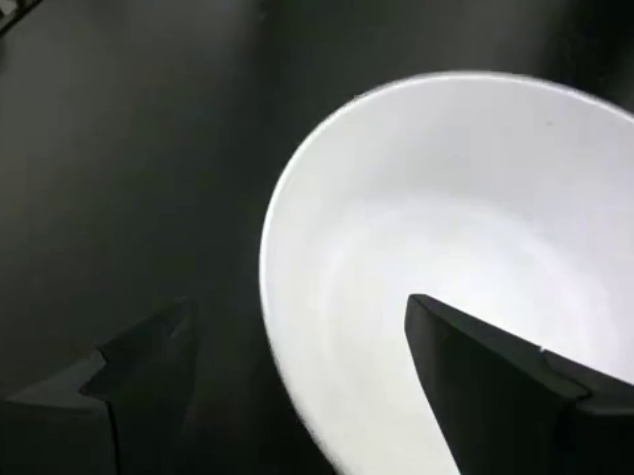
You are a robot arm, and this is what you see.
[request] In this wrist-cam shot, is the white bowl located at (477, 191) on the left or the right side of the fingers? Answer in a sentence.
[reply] I'm going with right.
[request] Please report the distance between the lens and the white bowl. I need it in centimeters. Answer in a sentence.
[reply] It's 17.7cm away.
